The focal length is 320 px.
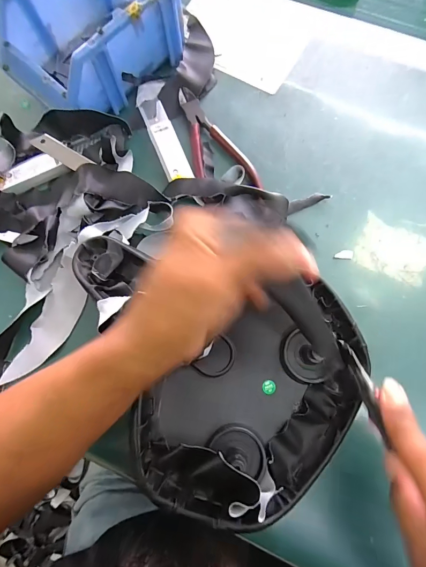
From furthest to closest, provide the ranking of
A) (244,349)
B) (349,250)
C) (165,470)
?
(349,250) > (244,349) > (165,470)

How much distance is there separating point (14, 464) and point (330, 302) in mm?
226

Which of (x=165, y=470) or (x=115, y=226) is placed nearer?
(x=165, y=470)

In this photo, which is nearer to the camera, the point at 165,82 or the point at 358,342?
the point at 358,342

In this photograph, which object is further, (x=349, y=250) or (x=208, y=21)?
(x=208, y=21)

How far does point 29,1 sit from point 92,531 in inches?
21.61

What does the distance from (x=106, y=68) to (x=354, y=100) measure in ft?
0.85

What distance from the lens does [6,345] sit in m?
0.29

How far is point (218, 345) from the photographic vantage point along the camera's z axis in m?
0.24

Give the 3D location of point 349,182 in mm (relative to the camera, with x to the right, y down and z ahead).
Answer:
(139, -103, 325)

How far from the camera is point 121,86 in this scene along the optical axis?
13.08 inches

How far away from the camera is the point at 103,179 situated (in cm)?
30.6

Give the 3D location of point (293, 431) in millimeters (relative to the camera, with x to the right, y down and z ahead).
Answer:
(59, 109, 235)

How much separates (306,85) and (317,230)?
17.5 centimetres

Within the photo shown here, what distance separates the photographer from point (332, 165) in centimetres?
33.0

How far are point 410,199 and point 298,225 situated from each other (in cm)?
11.6

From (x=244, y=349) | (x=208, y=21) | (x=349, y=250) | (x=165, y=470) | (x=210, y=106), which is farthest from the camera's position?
(x=208, y=21)

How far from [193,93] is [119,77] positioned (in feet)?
0.25

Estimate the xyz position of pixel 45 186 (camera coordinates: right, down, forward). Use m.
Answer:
(-0.173, -0.101, 0.332)

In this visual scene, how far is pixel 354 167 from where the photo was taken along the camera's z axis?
329 millimetres

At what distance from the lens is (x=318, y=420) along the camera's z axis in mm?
236

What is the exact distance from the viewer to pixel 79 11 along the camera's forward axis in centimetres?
35.7

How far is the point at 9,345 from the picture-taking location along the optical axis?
0.29 metres
